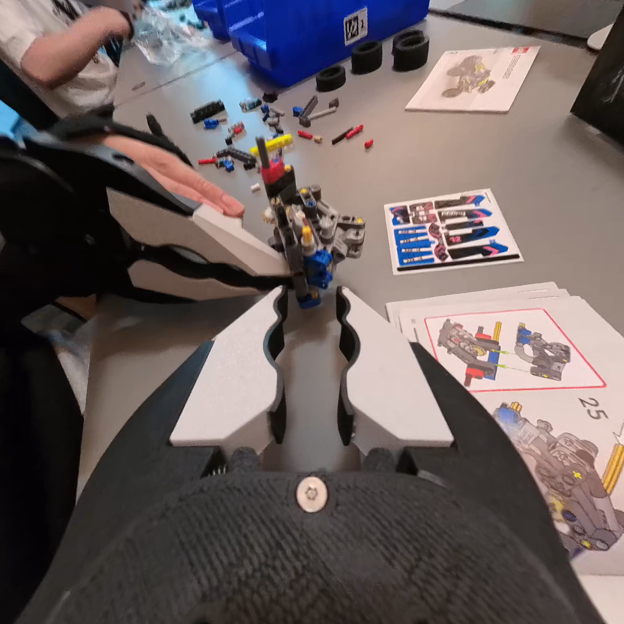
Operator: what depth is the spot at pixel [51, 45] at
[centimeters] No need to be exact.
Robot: Approx. 68 centimeters
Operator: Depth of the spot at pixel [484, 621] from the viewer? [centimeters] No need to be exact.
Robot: Approx. 4 centimeters
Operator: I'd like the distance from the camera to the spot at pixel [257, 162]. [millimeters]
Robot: Approx. 309 millimeters
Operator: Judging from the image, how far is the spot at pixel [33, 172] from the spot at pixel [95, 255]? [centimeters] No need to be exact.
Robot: Approx. 4 centimeters
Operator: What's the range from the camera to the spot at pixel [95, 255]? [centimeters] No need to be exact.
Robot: Approx. 15 centimeters
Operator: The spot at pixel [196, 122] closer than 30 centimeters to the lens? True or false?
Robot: False
